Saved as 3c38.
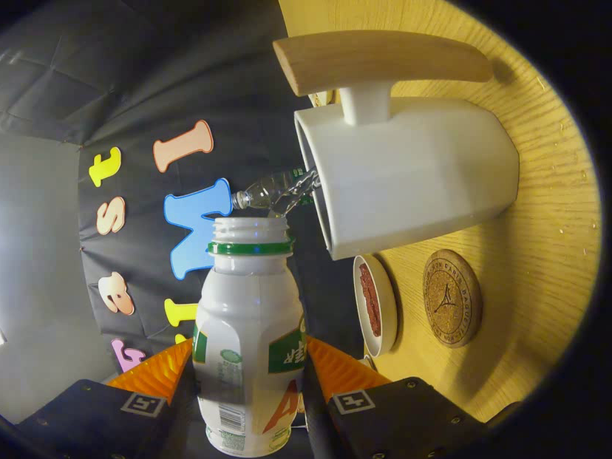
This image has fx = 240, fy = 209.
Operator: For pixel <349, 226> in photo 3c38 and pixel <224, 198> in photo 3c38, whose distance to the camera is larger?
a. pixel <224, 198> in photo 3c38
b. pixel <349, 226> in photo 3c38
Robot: a
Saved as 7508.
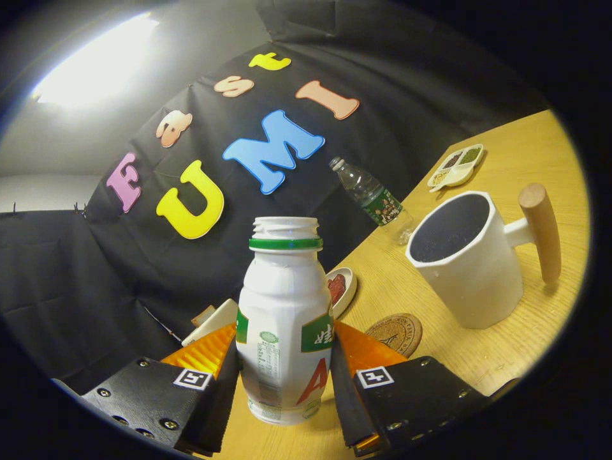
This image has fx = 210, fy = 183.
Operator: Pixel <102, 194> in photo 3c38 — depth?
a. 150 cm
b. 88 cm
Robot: b
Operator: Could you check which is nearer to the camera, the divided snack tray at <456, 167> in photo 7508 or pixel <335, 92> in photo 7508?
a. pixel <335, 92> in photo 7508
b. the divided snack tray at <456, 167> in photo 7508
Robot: b
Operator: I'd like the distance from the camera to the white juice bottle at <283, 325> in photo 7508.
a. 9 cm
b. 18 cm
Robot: a
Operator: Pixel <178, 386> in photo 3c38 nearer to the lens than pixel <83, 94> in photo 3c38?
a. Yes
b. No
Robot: a
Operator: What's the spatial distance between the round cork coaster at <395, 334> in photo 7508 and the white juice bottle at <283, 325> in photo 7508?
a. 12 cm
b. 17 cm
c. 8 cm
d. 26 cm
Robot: a
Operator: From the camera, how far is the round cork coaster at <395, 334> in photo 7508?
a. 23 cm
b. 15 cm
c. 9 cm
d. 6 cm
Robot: b
